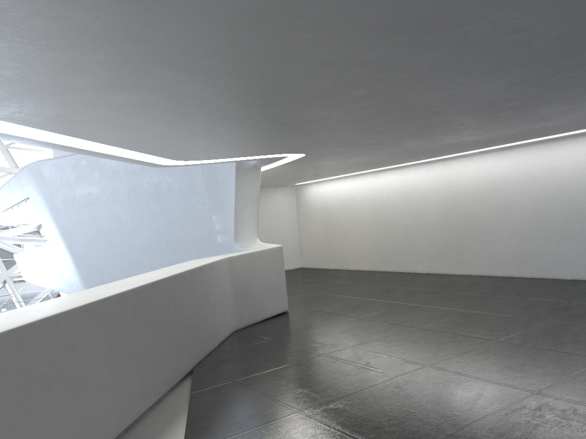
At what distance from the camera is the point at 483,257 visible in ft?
52.3

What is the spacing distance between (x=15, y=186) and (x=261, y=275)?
62.6ft

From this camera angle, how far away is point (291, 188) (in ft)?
77.7

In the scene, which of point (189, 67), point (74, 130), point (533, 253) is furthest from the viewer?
point (533, 253)

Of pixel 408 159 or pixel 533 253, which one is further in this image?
pixel 408 159

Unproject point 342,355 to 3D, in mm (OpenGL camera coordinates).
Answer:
(837, -2309, -8586)

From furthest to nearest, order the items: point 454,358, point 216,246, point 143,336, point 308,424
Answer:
point 216,246
point 454,358
point 143,336
point 308,424

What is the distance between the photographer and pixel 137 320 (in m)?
6.88

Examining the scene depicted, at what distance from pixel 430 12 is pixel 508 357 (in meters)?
5.66

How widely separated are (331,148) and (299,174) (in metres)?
6.09

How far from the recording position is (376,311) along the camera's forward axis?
12.0 meters

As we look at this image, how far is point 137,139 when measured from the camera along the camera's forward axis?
24.2ft

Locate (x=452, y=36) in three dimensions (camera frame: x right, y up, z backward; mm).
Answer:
(1457, 1671, -4638)

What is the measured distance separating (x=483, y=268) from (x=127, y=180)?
12.8m

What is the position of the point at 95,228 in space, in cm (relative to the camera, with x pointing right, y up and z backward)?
(-770, -35, -1982)

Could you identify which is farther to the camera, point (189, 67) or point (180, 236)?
point (180, 236)

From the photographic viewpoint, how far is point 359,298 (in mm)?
13980

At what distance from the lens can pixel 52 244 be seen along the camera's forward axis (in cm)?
2472

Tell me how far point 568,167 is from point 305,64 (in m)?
11.4

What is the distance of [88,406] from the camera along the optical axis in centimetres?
559

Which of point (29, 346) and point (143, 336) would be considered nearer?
point (29, 346)

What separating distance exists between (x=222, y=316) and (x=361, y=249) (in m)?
10.8

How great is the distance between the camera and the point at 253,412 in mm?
6434
